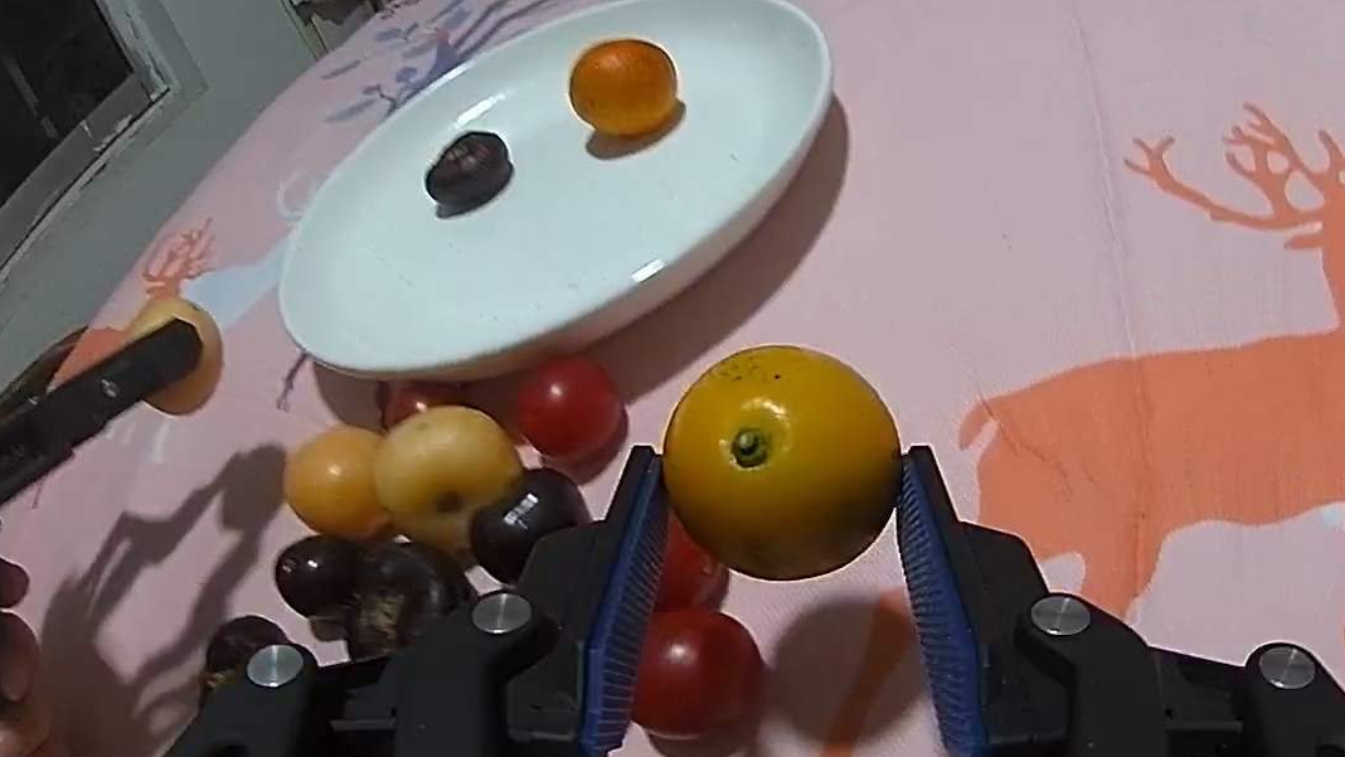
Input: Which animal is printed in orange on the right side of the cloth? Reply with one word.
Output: Deer
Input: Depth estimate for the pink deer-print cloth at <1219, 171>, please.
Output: 23.3cm
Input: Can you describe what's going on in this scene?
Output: A black gripper with blue pads is holding a round yellow-orange fruit above a pink patterned cloth. A white oval plate with one orange fruit and one dark brown item sits behind it, and more red, yellow and dark round items lie loose on the cloth. At the left, another black tool is up against a pale yellow fruit.
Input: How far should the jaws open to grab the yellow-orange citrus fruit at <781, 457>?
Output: 3.6cm
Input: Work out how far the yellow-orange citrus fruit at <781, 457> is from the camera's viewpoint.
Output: 10.9cm
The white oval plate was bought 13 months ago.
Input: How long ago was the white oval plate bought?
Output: 13 months ago
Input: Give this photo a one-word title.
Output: Sorting
